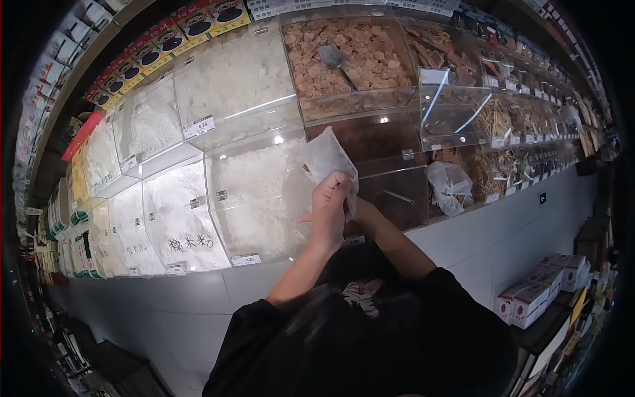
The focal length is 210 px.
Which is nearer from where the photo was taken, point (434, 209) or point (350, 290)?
point (350, 290)

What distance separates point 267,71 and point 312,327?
1.970 feet

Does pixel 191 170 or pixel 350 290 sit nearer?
pixel 350 290

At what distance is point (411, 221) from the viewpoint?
64.4 cm

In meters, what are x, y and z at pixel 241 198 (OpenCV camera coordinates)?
(-0.256, -0.016, 0.682)

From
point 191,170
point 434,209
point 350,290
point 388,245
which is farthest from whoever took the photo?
point 434,209

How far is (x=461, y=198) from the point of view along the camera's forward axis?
0.654 meters

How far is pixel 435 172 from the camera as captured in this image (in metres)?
0.574

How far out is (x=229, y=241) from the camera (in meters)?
0.665

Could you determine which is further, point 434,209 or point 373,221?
point 434,209

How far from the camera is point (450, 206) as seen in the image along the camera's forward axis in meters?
0.589

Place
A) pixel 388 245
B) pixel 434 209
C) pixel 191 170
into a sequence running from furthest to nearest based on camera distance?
pixel 434 209 > pixel 191 170 > pixel 388 245

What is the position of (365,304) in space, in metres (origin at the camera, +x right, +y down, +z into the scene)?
(0.086, 0.173, 0.312)

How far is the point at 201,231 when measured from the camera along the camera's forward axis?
591 millimetres

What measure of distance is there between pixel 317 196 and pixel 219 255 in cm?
47.3

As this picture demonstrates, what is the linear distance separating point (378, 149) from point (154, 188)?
851mm

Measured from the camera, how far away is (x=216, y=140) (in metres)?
0.564

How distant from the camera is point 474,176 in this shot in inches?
28.05

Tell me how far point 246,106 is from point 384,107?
428 mm

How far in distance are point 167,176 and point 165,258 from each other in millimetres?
317

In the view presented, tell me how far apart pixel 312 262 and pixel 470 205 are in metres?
0.825

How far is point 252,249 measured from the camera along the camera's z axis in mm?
668

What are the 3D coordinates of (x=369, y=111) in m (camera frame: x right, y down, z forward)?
(0.174, -0.291, 0.586)
